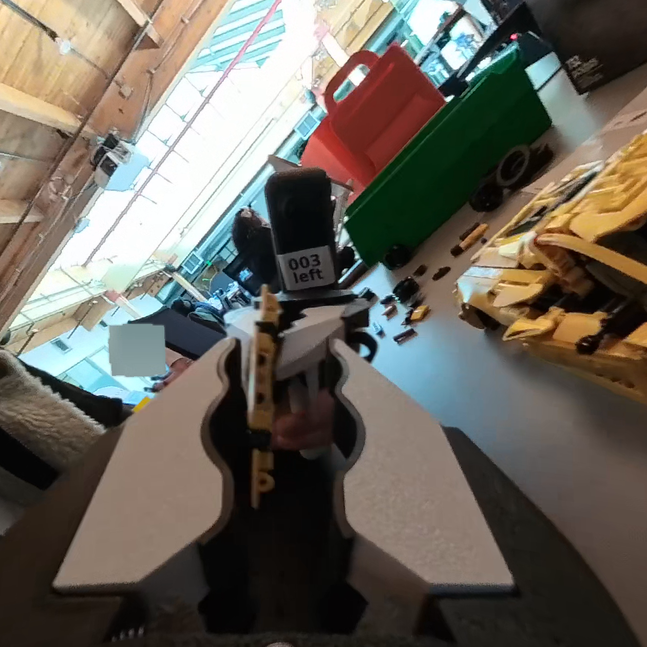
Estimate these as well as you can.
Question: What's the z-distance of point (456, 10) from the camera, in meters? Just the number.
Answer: 3.731

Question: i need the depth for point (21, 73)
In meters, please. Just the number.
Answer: 3.765

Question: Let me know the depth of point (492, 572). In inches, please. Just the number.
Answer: 2.4

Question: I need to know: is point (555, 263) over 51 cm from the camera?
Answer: nope

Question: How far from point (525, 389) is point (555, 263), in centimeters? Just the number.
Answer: 7.0

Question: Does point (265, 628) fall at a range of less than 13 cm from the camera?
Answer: nope

